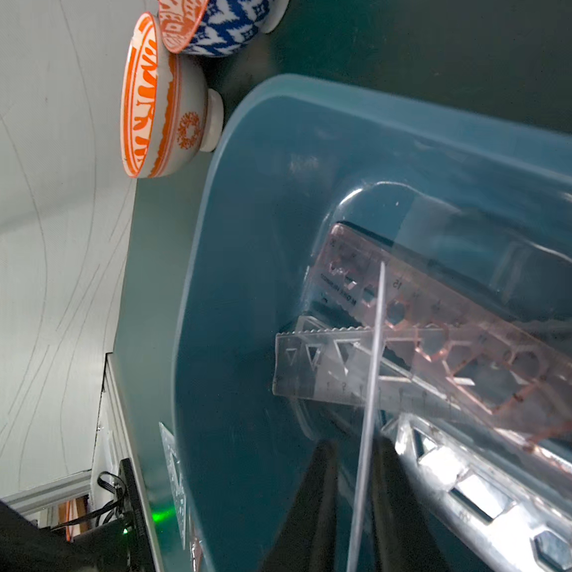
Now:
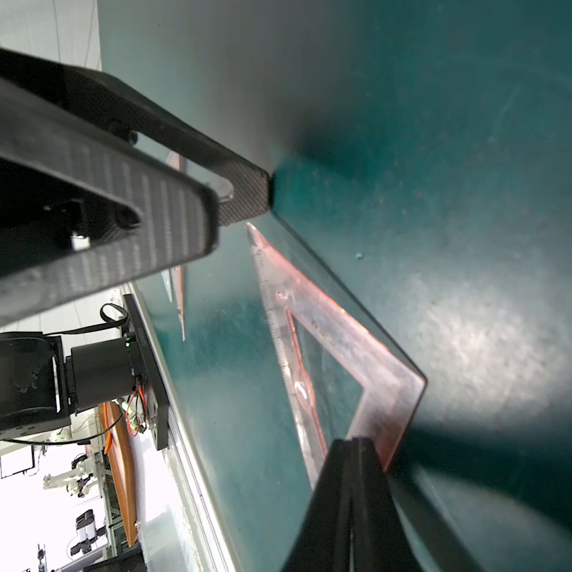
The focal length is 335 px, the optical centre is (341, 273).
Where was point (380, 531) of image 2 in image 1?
on the gripper
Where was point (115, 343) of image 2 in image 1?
[114, 538]
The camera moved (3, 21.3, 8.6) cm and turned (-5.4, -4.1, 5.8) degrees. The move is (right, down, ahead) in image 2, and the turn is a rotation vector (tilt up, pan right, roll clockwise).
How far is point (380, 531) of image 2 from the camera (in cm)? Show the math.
Match in image 1: it moves with the camera, so can't triangulate
Estimated depth: about 6.6 cm
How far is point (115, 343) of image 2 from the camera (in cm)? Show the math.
Match in image 1: (114, 538)
Lens distortion: small, but non-square pixels can throw off triangulation
Estimated depth: about 36.6 cm
